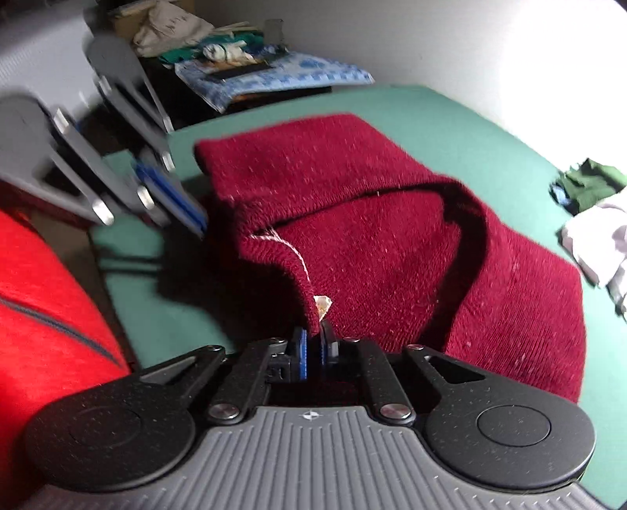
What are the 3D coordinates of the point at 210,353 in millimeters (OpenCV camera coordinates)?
(-31, 31, 83)

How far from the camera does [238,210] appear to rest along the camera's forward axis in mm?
149

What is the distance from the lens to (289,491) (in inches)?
1.32

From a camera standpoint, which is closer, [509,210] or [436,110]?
[509,210]

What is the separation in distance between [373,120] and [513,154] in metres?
0.29

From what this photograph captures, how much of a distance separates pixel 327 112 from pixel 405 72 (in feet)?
1.39

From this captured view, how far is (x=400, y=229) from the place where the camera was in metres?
0.17

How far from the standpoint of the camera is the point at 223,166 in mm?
200

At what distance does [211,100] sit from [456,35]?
1.943ft

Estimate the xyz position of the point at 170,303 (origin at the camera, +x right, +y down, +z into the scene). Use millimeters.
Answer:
(-102, 37, 195)

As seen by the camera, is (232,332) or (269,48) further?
(269,48)

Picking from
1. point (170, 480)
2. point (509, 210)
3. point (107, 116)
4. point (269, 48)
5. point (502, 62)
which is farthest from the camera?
point (269, 48)

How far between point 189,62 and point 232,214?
750 millimetres

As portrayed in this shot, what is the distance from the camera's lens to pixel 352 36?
27.59 inches

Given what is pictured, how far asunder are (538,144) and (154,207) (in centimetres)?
74.4

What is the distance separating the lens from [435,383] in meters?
0.06

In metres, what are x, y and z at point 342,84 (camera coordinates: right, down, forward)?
(0.078, -0.419, 0.643)

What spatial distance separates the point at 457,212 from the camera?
0.18 meters

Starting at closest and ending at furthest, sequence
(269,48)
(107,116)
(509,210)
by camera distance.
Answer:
(107,116) → (509,210) → (269,48)

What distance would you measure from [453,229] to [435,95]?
0.60 meters

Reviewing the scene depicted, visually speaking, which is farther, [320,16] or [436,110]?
[320,16]

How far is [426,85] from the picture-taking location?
641 millimetres

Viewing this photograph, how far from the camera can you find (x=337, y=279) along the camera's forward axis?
15.8 cm
